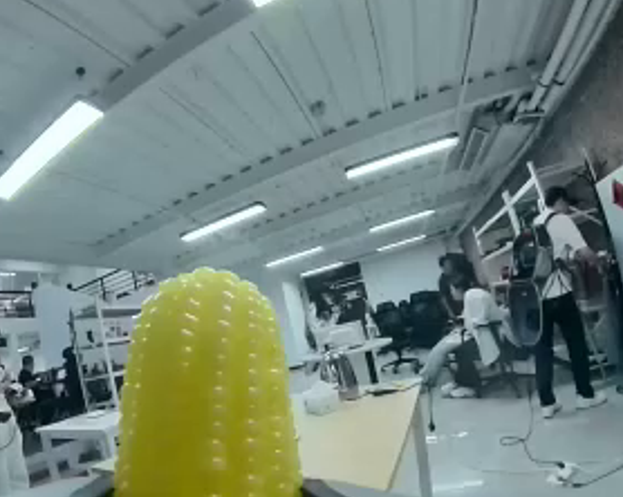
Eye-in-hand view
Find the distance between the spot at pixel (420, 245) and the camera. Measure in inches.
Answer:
Approximately 227.3 in.
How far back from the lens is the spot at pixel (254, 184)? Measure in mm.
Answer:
Approximately 3631 mm.
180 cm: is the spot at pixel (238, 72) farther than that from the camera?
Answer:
Yes.
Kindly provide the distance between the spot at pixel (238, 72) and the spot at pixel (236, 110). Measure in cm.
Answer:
Approximately 42.9 cm.
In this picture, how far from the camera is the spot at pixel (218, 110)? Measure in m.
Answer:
Approximately 2.626 m.
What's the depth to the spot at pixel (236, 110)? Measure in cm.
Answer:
Approximately 271.4 cm.
